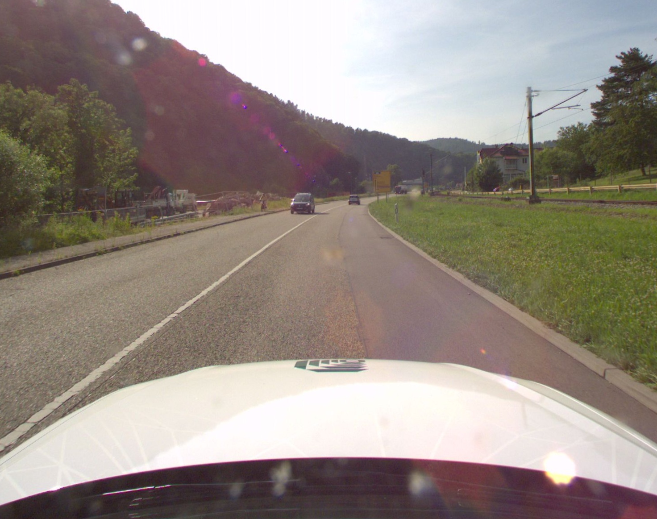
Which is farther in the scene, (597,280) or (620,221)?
(620,221)

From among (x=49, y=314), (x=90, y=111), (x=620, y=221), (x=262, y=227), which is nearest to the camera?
(x=49, y=314)

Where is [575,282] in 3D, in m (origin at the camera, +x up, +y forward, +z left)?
(-0.30, 6.61, -3.67)

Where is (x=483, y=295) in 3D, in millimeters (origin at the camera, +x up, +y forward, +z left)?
(-497, 6655, -2310)

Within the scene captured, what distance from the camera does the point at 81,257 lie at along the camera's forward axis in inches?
429

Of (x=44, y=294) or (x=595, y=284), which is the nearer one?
(x=595, y=284)

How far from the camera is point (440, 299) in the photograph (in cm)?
659

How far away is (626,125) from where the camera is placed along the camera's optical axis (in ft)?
163

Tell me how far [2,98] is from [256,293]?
3246 centimetres

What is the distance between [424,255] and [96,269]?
24.7 feet

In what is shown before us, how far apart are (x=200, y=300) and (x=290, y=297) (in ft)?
4.51

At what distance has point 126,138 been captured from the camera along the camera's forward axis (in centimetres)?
5464

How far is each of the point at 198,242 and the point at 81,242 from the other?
356cm

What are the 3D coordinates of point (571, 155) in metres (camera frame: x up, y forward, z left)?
(18.27, 75.37, -42.93)

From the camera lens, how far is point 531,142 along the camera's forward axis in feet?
90.6

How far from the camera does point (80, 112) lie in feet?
143

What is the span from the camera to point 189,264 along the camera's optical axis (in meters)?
10.2

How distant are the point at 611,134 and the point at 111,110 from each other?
58424 mm

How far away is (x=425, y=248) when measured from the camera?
38.0 feet

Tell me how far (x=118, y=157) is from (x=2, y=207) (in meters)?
44.1

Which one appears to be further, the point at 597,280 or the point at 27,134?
the point at 27,134

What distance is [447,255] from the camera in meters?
9.86

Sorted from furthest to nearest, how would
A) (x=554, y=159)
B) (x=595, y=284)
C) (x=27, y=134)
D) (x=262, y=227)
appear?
(x=554, y=159), (x=27, y=134), (x=262, y=227), (x=595, y=284)
